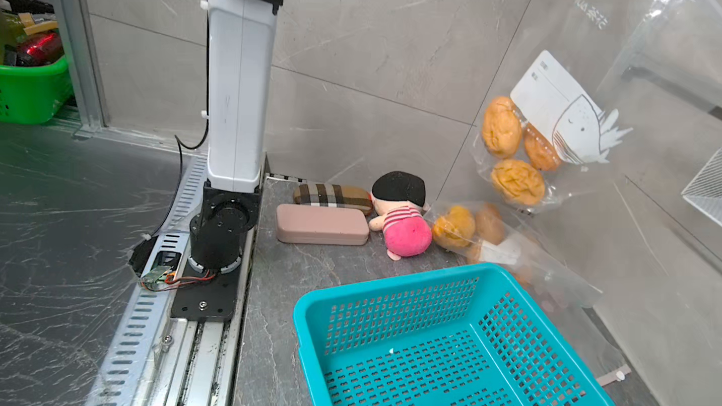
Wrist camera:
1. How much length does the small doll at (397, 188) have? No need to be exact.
166 mm.
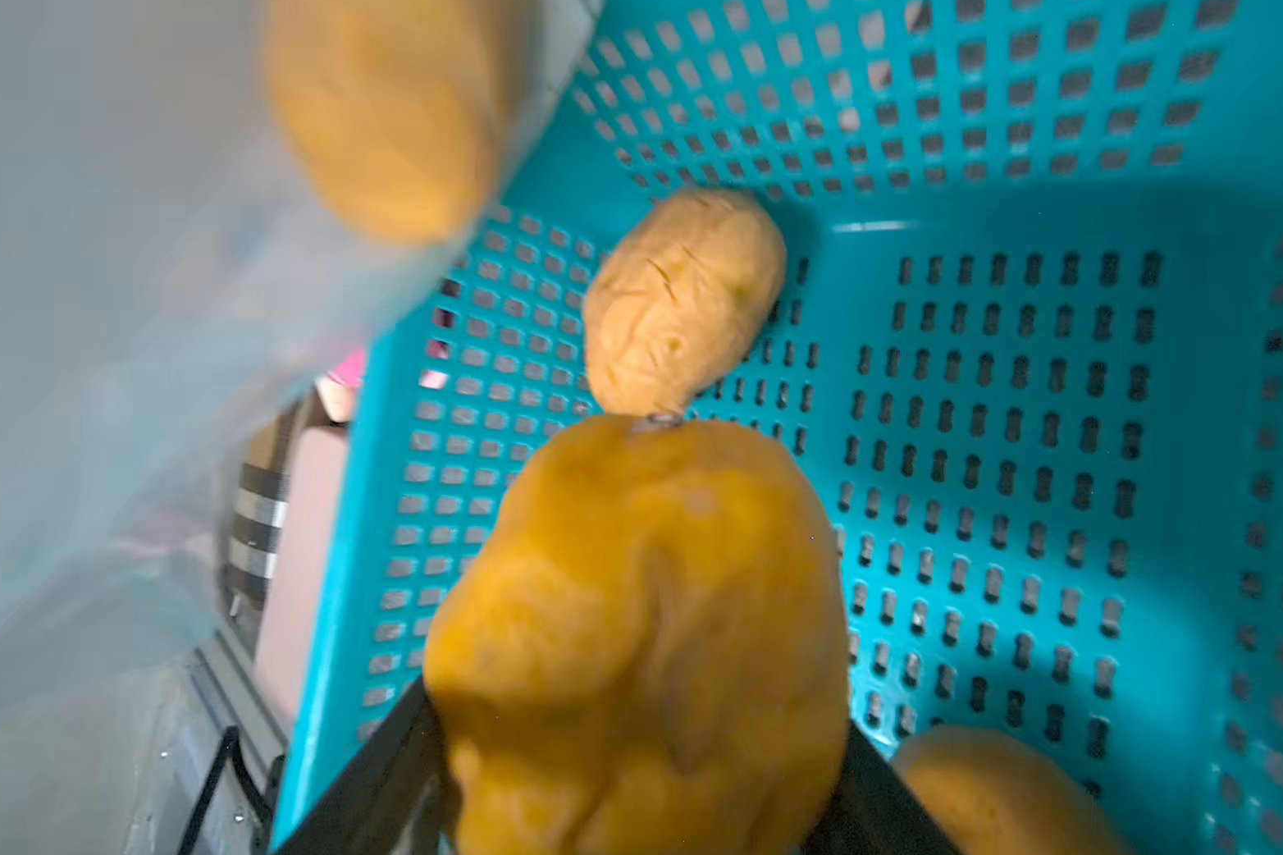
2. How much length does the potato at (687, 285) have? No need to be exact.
85 mm.
